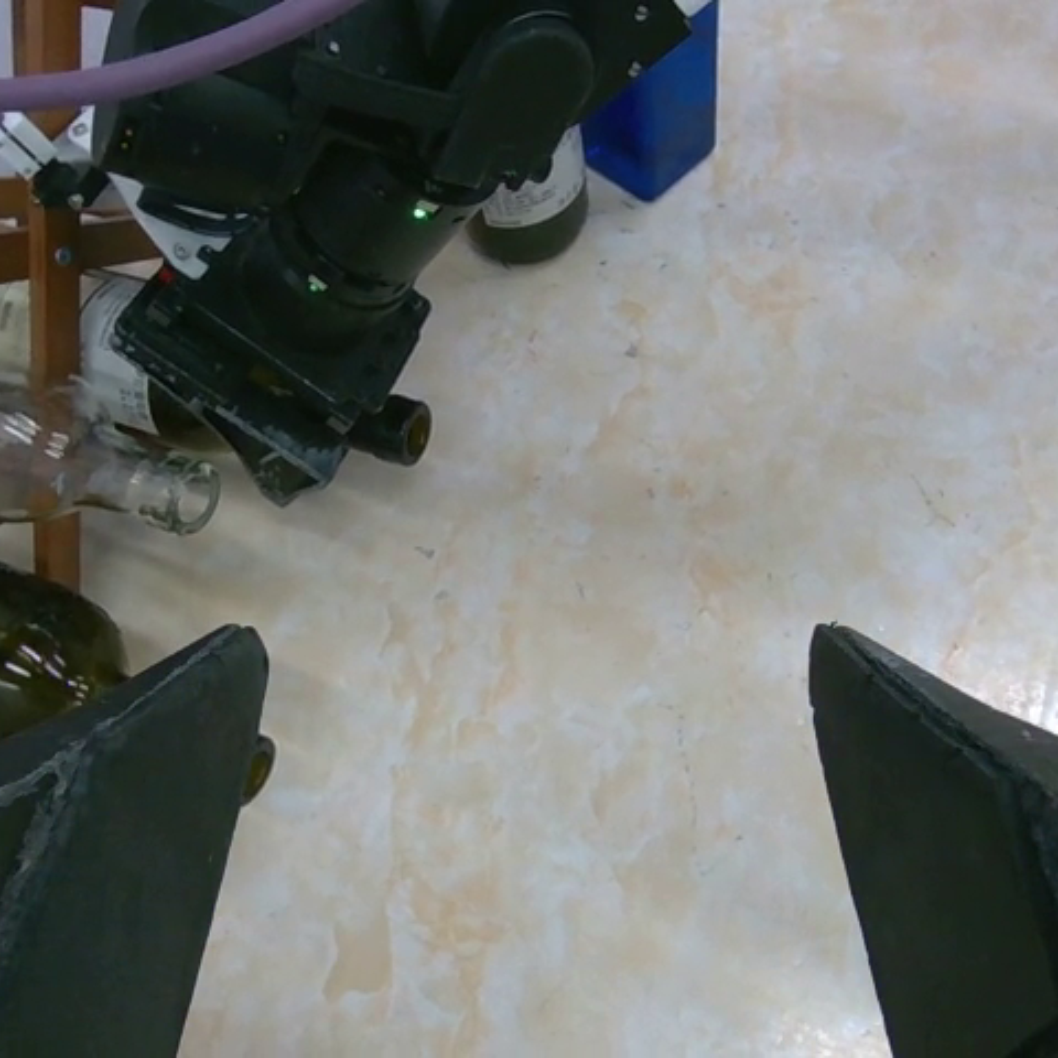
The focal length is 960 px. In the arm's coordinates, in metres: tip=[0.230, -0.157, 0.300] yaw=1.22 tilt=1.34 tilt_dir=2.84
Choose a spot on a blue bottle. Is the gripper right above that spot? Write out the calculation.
Blue bottle: pixel (649, 133)
Where the gripper would land: (682, 874)
Error right in the picture: about 0.012 m, ignoring height (the point only appears left of the landing spot because of the viewpoint)
Error up in the picture: about 0.375 m
Picture right, in the arm's axes = (cos(yaw), sin(yaw)) = (cos(1.22), sin(1.22)) = (0.344, 0.939)
Picture up, in the arm's axes = (-sin(yaw), cos(yaw)) = (-0.939, 0.344)
Move = error right * picture right + error up * picture up = 0.012 * (0.344, 0.939) + 0.375 * (-0.939, 0.344) = (-0.348, 0.140) m
New position = tip + move = (0.230, -0.157) + (-0.348, 0.140) = (-0.118, -0.017) m
Distance to move = sqrt((-0.348)^2 + 0.140^2) = 0.375 m
Lined up (within 0.02 m)? 0.375 >= 0.02, so no
